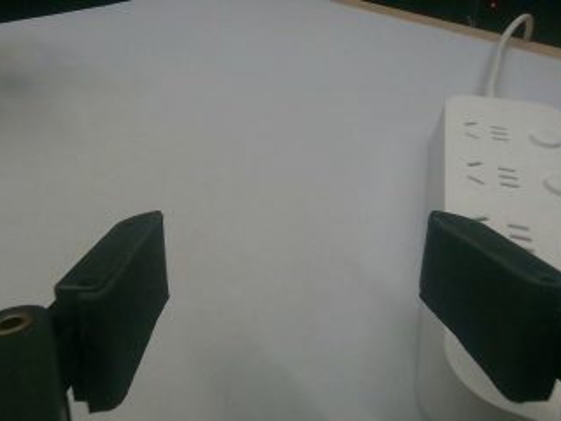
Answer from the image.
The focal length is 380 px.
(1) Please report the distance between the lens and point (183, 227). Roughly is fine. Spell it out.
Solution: One hundred ninety-nine millimetres
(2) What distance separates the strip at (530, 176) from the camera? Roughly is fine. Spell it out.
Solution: One hundred eighty-six millimetres
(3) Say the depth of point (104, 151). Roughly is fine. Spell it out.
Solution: Two hundred fifty millimetres
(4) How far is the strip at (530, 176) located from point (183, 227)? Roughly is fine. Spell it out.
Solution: One hundred seventy millimetres
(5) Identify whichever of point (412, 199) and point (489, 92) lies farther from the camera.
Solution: Point (489, 92)
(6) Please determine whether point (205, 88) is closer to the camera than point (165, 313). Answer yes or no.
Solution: No
